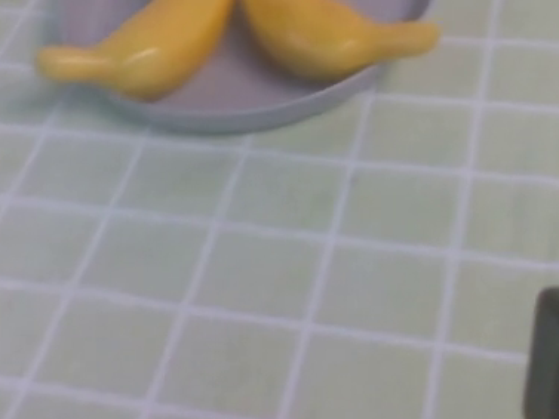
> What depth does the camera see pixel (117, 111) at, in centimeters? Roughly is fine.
About 44 cm
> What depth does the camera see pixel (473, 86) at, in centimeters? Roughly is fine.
About 43 cm
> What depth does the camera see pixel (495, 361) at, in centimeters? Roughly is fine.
About 34 cm
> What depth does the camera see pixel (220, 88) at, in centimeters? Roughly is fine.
About 45 cm
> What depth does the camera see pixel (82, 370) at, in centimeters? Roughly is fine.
About 35 cm
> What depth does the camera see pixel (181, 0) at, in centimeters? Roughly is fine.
About 42 cm
